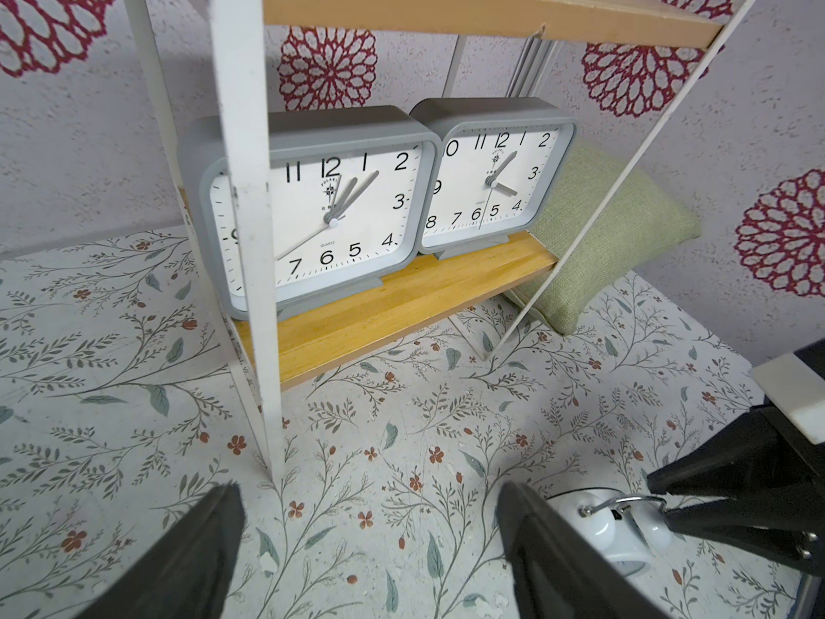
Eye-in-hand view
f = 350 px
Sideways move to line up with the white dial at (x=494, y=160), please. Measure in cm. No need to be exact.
From here, 9 cm to the right.

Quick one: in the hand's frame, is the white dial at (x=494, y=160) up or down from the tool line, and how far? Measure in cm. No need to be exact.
Move the gripper 6 cm up.

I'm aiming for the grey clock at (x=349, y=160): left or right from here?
I'm going with left.

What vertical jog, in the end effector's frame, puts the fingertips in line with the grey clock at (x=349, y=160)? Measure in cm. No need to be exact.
It's 7 cm up in the gripper's frame.

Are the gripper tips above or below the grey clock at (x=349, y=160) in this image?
In the image, the gripper tips are below the grey clock at (x=349, y=160).

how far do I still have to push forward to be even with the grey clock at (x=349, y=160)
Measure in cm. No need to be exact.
Something like 14 cm.

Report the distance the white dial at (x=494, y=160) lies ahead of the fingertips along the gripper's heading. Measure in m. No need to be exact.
About 0.22 m along the axis.

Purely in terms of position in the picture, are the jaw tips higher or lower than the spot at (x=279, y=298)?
In the picture, the jaw tips appear lower than the spot at (x=279, y=298).

